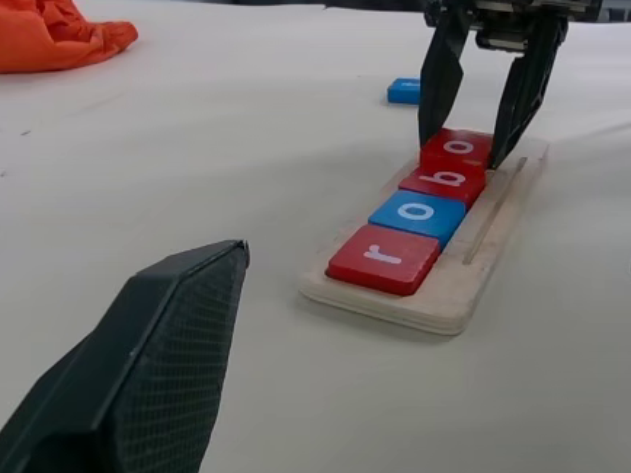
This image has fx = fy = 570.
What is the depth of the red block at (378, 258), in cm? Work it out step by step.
True size ~ 3.3 cm
Edges: (341, 250), (429, 269)
Size in the image = sqrt((429 - 341)**2 + (269 - 250)**2) = 90 px
Distance = focal length * true size / size in the image = 570 * 3.3 / 90 = 20.9 cm
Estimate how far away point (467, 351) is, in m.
0.18
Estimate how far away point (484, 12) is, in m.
0.25
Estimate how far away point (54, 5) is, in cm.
46.7
